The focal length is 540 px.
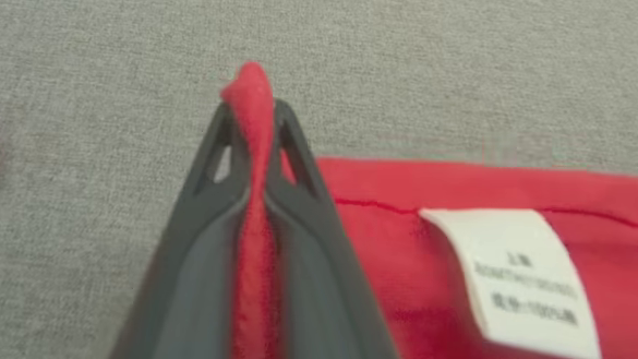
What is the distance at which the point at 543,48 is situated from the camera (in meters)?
0.26

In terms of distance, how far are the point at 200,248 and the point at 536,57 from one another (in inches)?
8.91

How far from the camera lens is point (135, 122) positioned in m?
0.18

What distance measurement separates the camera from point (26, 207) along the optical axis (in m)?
0.15

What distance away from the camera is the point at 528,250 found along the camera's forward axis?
10.6 cm

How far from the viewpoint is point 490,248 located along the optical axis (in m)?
0.10

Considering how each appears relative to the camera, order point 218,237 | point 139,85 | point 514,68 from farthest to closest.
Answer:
point 514,68 > point 139,85 > point 218,237

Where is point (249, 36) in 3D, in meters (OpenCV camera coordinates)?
(-0.029, -0.060, 0.216)

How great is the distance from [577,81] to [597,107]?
15 millimetres

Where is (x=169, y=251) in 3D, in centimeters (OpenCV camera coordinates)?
(-1.9, 0.9, 6.9)

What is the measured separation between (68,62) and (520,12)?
0.22 meters

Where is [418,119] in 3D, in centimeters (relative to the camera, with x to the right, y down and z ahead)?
(3.7, -2.3, 21.0)

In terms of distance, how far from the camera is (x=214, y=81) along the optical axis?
196mm

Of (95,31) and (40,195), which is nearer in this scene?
(40,195)

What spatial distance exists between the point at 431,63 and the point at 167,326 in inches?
7.72

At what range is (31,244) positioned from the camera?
0.15 meters

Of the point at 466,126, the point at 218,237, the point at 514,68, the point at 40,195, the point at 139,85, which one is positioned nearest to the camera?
the point at 218,237

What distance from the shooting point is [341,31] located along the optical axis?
0.23m

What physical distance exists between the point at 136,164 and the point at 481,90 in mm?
144

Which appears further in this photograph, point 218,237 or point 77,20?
point 77,20

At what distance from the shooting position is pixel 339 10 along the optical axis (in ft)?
0.79
